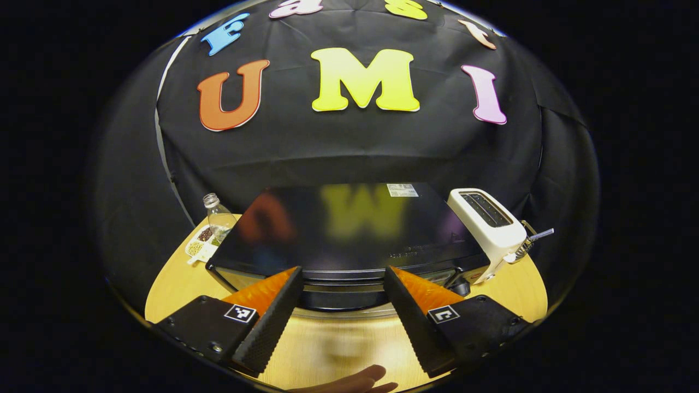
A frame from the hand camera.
The spot at pixel (478, 291) appears at a camera distance of 23.3 cm.
The image puts the electric oven seen at (349, 234) at a depth of 18.0 cm.
When the spot at pixel (289, 208) and the spot at pixel (320, 148) are compared by camera distance, the farther is the spot at pixel (320, 148).
Relative to the camera, the spot at pixel (240, 96) sits at a depth of 39.2 cm.
In the real scene, the spot at pixel (369, 161) and the electric oven seen at (349, 234) are separated by 37.9 cm, point to point.
The camera sees the spot at pixel (466, 122) at a depth of 42.1 cm.
